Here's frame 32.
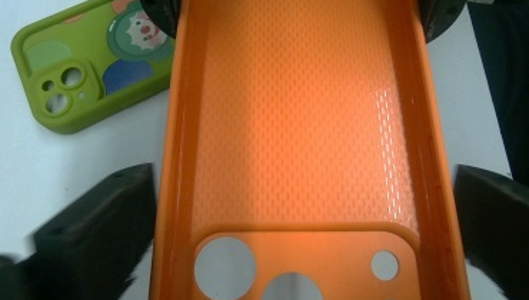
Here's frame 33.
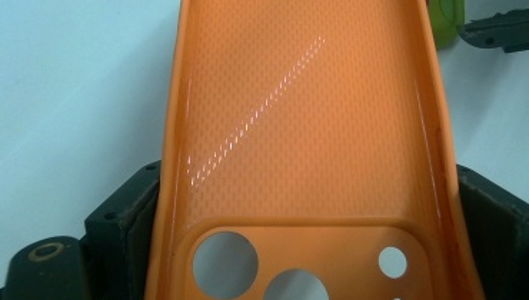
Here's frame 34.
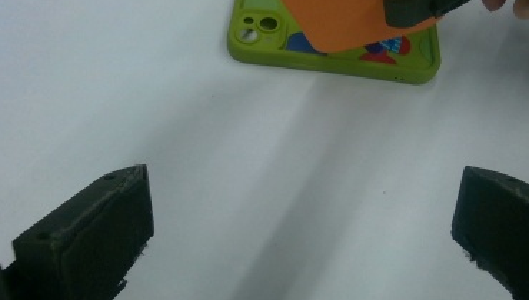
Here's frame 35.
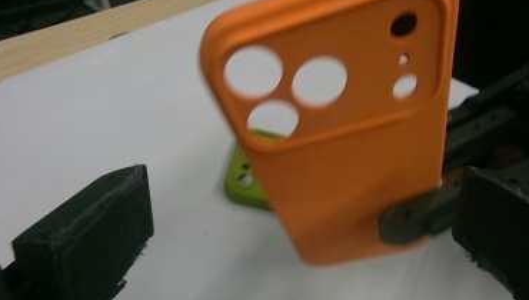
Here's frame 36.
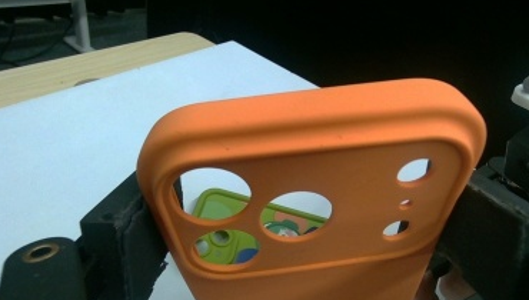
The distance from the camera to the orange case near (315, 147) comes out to 6 cm.
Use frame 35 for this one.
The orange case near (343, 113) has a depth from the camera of 11 cm.
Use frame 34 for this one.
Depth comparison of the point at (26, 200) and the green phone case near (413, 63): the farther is the green phone case near (413, 63).
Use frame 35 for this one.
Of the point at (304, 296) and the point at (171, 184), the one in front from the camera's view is the point at (304, 296).
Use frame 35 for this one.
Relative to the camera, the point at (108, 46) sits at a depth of 35 cm.
